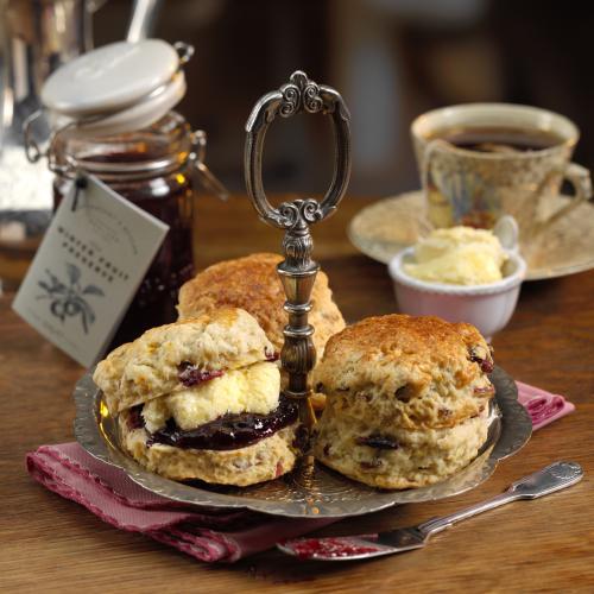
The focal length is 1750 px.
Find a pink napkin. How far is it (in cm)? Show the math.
Location: (183, 519)
Edges: (45, 486), (573, 405)
Apparent size = sqrt((573 - 45)**2 + (486 - 405)**2) = 534 px
Actual size ~ 22.5 cm
Distance = focal length * actual size / apparent size = 1750 * 22.5 / 534 = 73.7 cm
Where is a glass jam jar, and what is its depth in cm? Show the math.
Location: (130, 153)
Edges: (103, 46), (172, 320)
Apparent size = sqrt((172 - 103)**2 + (320 - 46)**2) = 283 px
Actual size ~ 15.1 cm
Distance = focal length * actual size / apparent size = 1750 * 15.1 / 283 = 93.4 cm
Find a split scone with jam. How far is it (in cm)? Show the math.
Location: (202, 400)
Edges: (109, 355), (295, 450)
Apparent size = sqrt((295 - 109)**2 + (450 - 355)**2) = 209 px
Actual size ~ 8.6 cm
Distance = focal length * actual size / apparent size = 1750 * 8.6 / 209 = 72.0 cm
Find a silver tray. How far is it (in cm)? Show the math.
Location: (309, 474)
Edges: (95, 456), (526, 438)
Apparent size = sqrt((526 - 95)**2 + (456 - 438)**2) = 431 px
Actual size ~ 17.9 cm
Distance = focal length * actual size / apparent size = 1750 * 17.9 / 431 = 72.7 cm
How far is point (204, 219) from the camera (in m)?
1.139
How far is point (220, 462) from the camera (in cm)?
70.8
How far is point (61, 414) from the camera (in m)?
0.851
